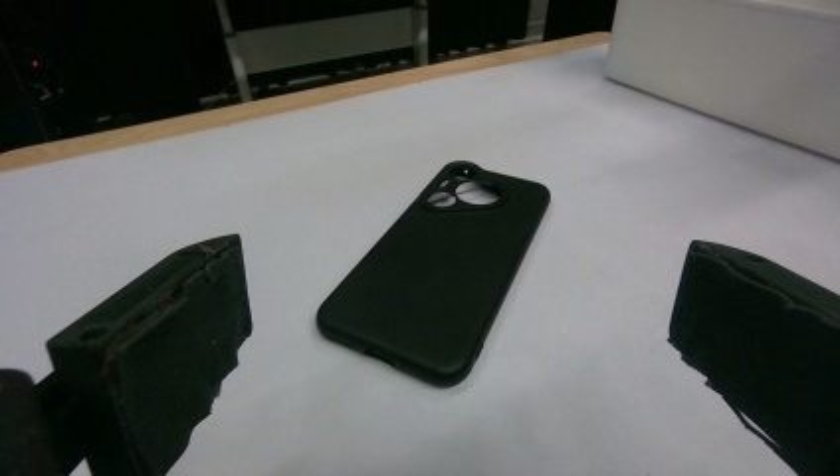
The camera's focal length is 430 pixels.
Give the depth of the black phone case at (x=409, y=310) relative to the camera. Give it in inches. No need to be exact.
8 inches.

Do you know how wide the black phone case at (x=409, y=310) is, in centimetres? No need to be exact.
7 centimetres.

